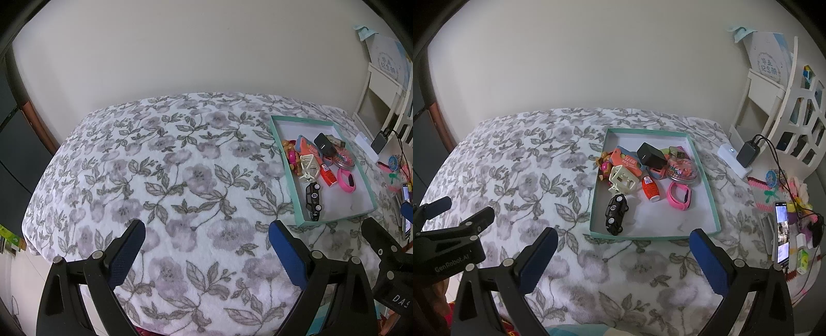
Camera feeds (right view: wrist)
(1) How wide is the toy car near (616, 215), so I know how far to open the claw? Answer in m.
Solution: About 0.032 m.
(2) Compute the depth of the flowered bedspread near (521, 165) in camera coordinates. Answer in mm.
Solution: 368 mm, roughly.
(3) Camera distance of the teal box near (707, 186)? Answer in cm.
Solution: 29.6 cm from the camera.
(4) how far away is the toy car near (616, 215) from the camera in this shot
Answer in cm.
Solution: 25.5 cm from the camera.
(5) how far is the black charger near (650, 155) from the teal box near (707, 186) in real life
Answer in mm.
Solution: Looks like 137 mm.
